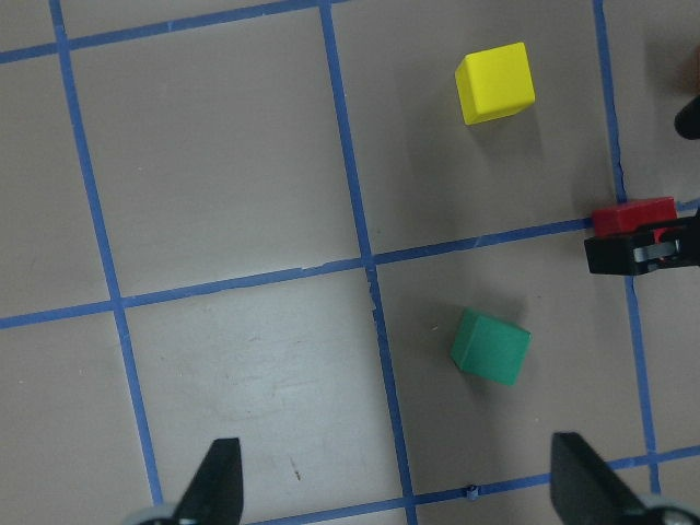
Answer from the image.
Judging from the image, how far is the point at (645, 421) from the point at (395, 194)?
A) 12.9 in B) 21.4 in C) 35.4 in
A
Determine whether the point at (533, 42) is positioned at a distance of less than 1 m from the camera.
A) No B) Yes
B
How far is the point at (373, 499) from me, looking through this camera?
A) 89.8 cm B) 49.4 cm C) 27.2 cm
B
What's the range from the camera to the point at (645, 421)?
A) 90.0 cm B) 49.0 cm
B
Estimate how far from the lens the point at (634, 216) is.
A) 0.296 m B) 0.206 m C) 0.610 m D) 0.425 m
D
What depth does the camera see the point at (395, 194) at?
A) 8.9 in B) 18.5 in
B
